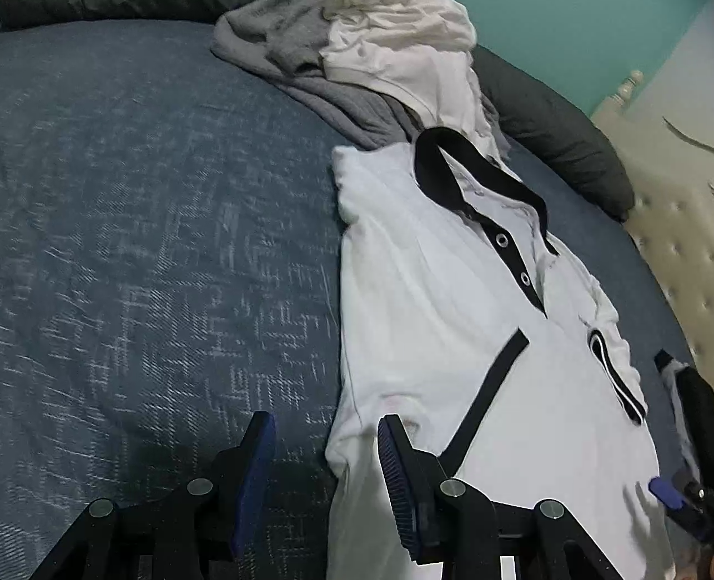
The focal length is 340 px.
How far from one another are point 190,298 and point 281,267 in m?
0.05

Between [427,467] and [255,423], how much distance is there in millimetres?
52

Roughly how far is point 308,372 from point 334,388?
1.3cm

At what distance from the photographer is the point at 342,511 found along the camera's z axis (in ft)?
0.34

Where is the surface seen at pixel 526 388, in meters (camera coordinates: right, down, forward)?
(0.110, 0.059, 0.194)

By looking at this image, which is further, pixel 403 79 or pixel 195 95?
pixel 403 79

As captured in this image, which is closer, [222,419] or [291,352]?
[222,419]

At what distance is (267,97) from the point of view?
25.8 centimetres

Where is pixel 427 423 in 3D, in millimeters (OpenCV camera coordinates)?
(32, 58, 141)

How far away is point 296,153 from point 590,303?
36.5 centimetres

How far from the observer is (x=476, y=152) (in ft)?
1.03

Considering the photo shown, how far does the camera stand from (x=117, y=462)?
0.08 metres

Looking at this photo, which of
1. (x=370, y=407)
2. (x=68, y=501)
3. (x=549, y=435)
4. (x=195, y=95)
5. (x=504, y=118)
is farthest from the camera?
(x=504, y=118)

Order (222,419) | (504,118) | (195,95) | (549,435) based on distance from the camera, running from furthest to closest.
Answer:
(504,118) → (195,95) → (549,435) → (222,419)

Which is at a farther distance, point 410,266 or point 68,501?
point 410,266

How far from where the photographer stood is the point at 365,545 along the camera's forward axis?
9.4 cm

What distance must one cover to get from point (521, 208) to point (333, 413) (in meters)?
0.34

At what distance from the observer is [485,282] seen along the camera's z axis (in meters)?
0.23

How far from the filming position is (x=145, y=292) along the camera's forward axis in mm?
117

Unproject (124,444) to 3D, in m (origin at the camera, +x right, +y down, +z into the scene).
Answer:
(-0.073, 0.047, 0.082)

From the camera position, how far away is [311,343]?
0.469ft

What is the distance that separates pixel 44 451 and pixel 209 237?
115 mm

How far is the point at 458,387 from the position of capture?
16.2cm
